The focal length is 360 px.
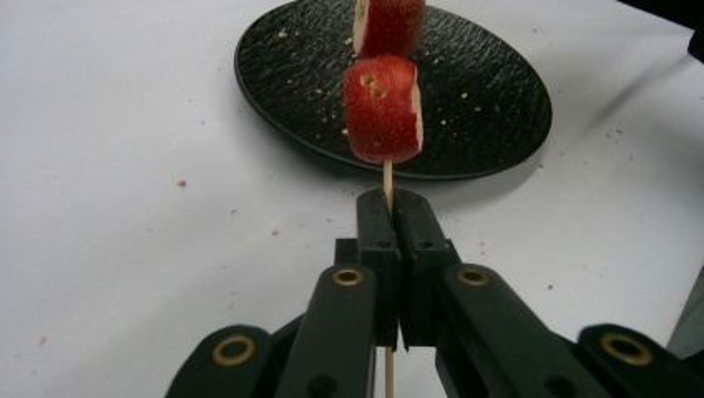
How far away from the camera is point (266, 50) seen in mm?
238

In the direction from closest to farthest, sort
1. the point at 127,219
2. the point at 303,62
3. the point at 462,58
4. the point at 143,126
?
1. the point at 127,219
2. the point at 143,126
3. the point at 303,62
4. the point at 462,58

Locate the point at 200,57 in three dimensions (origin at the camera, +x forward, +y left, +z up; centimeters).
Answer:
(25.5, 10.8, 10.1)

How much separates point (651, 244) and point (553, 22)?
284mm

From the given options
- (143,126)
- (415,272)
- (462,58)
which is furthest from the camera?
(462,58)

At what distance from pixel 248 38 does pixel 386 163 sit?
0.603 ft

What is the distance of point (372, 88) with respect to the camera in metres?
0.09

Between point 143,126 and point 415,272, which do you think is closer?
point 415,272

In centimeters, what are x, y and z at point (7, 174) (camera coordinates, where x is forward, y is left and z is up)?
(17.3, 16.7, 1.2)

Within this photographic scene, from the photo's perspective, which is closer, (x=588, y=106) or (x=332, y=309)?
(x=332, y=309)

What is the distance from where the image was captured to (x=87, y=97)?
0.21 meters

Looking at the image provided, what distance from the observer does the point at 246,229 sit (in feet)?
0.56

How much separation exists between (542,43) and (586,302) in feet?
0.90

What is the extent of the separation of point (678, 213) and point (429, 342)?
0.752 feet

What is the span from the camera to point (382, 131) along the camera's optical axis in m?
0.09

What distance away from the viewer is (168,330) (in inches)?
5.45

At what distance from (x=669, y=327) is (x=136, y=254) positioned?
245 millimetres

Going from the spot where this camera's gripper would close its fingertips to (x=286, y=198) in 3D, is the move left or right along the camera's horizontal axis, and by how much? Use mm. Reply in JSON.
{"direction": "left", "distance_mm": 44}

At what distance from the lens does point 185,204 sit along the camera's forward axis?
0.17 m

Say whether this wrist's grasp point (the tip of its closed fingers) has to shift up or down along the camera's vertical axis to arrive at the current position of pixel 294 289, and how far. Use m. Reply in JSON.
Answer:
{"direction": "down", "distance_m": 0.031}

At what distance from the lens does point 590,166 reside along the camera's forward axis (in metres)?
0.24

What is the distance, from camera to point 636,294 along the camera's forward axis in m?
0.18

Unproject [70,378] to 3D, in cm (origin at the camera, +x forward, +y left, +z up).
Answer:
(12.4, 9.8, -6.2)

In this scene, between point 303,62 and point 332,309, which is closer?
point 332,309

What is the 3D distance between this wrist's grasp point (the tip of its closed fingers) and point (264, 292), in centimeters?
6.9

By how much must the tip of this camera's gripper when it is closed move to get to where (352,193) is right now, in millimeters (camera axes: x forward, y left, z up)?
(80, 9, 11)

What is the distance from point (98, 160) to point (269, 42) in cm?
12.9
